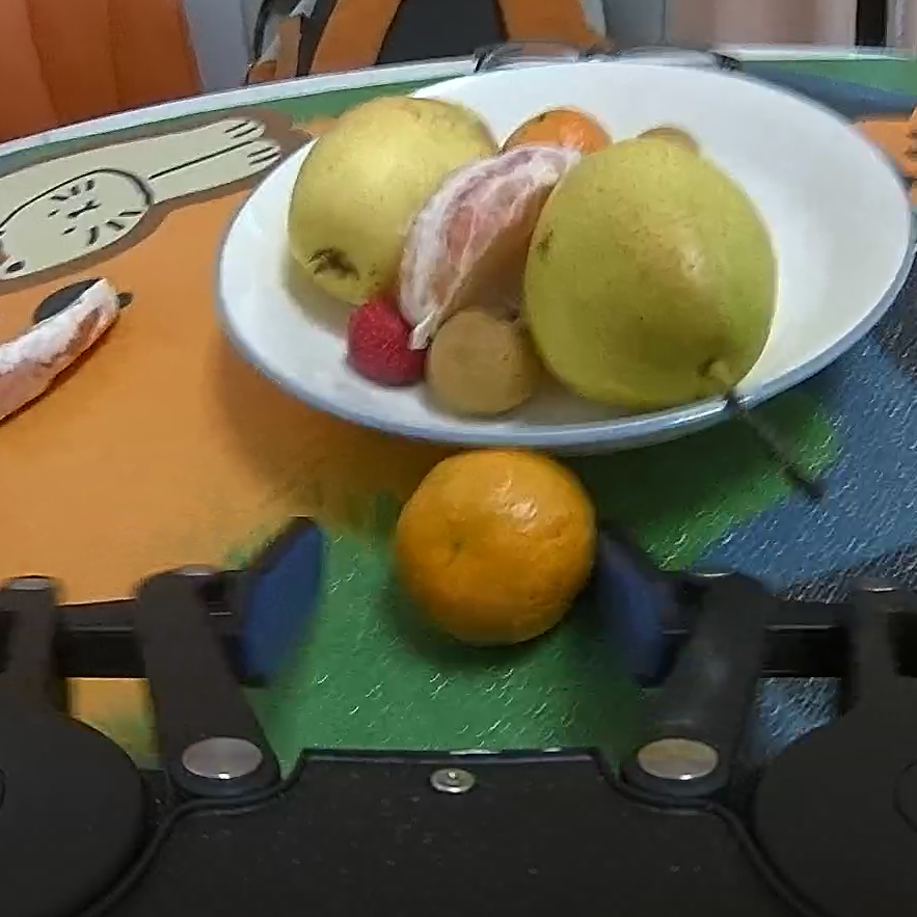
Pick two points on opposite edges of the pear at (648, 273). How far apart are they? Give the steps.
True size ≈ 5.6 cm
Edge pixels: (524, 273), (776, 273)
Apparent size = 776 − 524 = 252 px
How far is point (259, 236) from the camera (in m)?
0.238
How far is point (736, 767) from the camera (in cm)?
5.6
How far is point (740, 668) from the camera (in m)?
0.072
